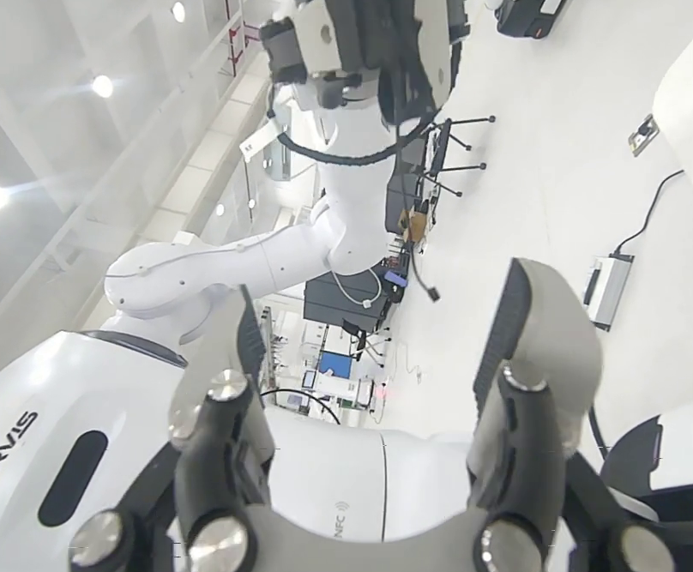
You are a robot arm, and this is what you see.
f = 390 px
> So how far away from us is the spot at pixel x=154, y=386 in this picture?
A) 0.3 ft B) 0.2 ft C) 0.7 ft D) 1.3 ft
D) 1.3 ft
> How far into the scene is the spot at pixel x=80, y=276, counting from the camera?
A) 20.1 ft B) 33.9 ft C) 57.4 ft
A) 20.1 ft
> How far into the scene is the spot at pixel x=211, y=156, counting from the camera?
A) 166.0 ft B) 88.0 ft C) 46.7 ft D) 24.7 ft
D) 24.7 ft
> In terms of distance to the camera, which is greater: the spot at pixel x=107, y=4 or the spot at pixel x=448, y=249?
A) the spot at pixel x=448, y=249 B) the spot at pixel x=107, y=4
B) the spot at pixel x=107, y=4
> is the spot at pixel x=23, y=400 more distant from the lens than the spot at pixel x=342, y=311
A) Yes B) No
B) No
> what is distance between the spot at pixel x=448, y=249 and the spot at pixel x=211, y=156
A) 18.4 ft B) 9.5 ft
A) 18.4 ft
